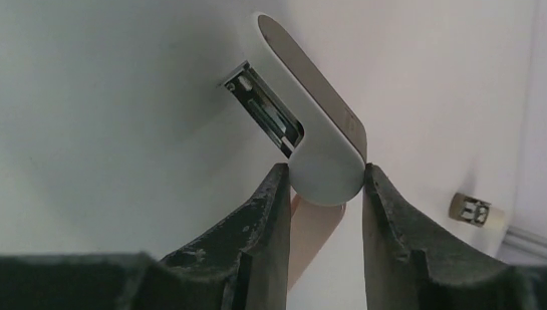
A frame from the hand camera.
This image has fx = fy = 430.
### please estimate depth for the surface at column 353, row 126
Looks like 6 inches.

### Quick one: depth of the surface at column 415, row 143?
Its depth is about 12 inches.

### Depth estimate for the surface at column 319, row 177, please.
5 inches, roughly.

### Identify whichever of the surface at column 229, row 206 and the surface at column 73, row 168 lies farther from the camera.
Looks like the surface at column 229, row 206.

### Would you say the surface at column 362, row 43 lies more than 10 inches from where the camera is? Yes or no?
no

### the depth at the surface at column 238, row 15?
Maybe 6 inches.

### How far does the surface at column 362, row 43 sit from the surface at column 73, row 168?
Estimated: 6 inches.

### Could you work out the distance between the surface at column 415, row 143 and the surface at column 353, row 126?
7 inches or so.

